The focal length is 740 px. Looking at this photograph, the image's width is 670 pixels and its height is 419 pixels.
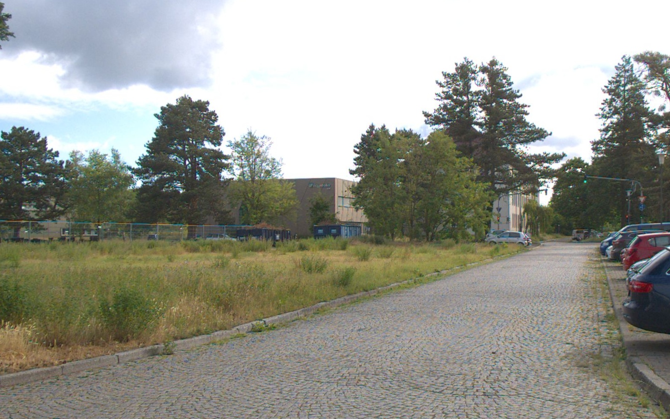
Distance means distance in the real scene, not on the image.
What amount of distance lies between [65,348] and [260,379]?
10.7ft

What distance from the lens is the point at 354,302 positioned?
58.0 feet

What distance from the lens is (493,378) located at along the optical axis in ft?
25.9

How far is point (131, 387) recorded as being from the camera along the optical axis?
7707 mm

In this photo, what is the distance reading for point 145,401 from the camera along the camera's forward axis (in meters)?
6.93

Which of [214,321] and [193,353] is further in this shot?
[214,321]

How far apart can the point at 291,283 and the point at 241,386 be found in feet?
34.1

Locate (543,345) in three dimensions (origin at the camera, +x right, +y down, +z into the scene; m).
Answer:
(2.98, 1.86, 10.47)

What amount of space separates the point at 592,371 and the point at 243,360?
13.7 ft

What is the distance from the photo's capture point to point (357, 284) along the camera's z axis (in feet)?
63.2

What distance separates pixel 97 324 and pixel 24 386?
287 cm

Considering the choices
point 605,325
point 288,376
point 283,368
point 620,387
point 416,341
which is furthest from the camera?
point 605,325

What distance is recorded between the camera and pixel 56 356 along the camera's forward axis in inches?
361

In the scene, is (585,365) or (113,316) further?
(113,316)

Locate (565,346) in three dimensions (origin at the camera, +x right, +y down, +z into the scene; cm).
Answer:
(325, 184, 1034)

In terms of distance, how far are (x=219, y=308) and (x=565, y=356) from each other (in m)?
6.64

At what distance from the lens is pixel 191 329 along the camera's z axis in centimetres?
1150

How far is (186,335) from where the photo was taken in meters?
11.1

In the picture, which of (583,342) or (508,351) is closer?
(508,351)

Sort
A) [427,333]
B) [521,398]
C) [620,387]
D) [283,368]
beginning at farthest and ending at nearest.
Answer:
1. [427,333]
2. [283,368]
3. [620,387]
4. [521,398]

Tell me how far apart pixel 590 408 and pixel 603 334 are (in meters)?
5.53

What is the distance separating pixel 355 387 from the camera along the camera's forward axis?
7.44 metres

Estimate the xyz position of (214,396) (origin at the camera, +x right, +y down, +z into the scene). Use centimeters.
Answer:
(-115, 170, 712)
